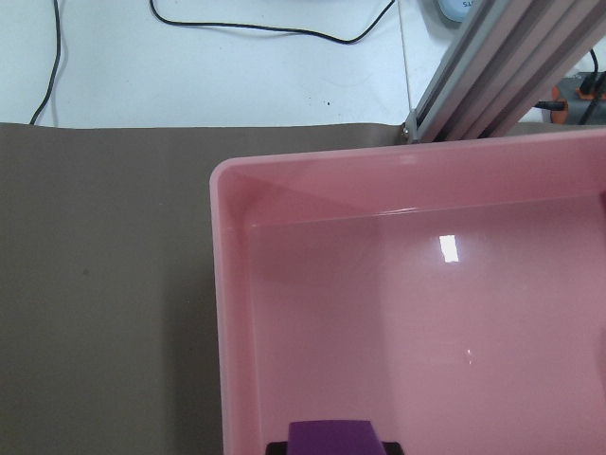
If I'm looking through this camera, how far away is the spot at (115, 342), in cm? 30.8 centimetres.
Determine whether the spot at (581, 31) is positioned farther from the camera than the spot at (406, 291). No.
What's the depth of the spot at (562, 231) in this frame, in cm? 33.8 centimetres.
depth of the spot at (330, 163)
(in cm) 24.5 centimetres.
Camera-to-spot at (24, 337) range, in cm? 30.7 centimetres.
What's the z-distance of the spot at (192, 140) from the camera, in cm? 34.9 centimetres.
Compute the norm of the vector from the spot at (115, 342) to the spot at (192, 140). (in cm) 16.1 centimetres.
